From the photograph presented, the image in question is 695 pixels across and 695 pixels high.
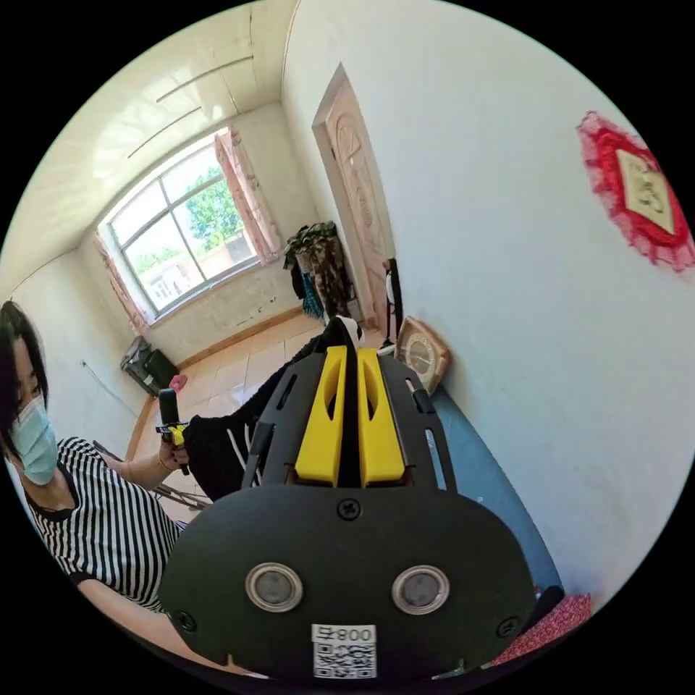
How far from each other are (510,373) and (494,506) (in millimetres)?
569

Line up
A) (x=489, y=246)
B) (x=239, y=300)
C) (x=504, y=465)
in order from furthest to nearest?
(x=239, y=300)
(x=504, y=465)
(x=489, y=246)

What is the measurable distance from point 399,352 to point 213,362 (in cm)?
289.4

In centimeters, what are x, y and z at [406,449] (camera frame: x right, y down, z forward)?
(2.1, 3.4, 6.5)

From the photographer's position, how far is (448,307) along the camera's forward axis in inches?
28.88

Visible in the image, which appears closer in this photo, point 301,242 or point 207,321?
point 301,242

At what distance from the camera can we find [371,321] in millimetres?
2215

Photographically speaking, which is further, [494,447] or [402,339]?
[402,339]

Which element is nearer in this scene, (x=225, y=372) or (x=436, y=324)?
(x=436, y=324)

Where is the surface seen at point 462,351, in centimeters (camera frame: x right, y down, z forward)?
(47.0, -0.4, 74.0)

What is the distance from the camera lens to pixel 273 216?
2108 mm

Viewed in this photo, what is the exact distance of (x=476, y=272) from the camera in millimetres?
522

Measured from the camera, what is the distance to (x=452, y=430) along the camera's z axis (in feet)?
2.73

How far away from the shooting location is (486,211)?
378mm

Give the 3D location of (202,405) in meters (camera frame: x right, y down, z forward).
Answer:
(-1.820, 0.670, 2.124)

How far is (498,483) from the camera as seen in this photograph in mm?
604

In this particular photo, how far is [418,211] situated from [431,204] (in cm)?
8.7

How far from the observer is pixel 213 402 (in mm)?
2114

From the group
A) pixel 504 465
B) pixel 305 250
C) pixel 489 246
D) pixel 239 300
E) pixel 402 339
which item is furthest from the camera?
pixel 239 300

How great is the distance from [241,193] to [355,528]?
295.9 cm

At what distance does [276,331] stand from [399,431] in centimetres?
301.9

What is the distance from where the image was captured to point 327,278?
1960 mm

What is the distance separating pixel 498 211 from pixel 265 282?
2783mm
